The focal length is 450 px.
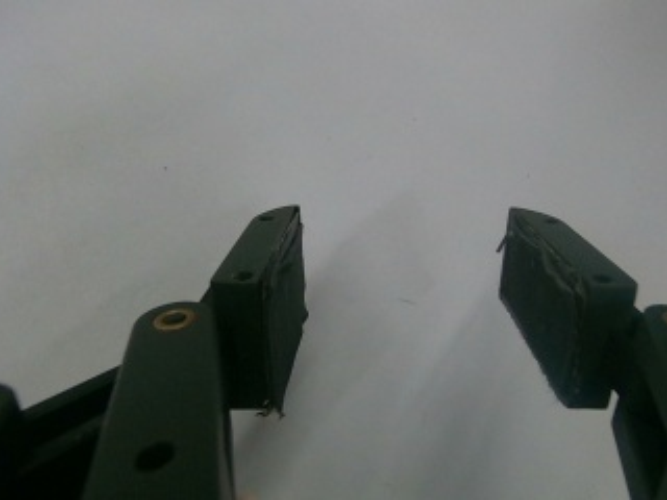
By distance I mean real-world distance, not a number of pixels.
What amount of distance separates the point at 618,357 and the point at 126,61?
16.1cm

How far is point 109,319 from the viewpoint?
0.12 metres

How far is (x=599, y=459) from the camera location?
0.408ft

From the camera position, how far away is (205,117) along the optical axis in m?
0.15

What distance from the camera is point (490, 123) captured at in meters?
0.16

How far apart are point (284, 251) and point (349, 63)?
101 mm

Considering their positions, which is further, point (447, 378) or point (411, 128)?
point (411, 128)

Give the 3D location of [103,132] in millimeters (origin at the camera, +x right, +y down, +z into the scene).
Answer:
(-69, -35, 143)

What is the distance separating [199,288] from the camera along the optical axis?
0.13 metres

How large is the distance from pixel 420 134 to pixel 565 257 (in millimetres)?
89

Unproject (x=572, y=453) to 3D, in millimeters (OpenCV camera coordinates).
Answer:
(69, 59, 124)

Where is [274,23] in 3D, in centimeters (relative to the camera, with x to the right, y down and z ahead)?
(-2.1, -8.1, 16.5)

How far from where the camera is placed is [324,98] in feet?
0.51

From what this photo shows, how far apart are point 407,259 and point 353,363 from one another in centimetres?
3.6

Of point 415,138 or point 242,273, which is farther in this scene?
point 415,138

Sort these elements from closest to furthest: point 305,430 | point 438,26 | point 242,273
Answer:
point 242,273, point 305,430, point 438,26

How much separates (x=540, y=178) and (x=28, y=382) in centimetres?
16.4

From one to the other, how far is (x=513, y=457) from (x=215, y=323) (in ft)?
0.31

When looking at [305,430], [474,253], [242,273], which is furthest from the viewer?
[474,253]

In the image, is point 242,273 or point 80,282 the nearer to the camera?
point 242,273

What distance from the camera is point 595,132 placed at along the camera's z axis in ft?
0.55

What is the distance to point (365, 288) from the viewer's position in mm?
135

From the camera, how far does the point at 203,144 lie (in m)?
0.14
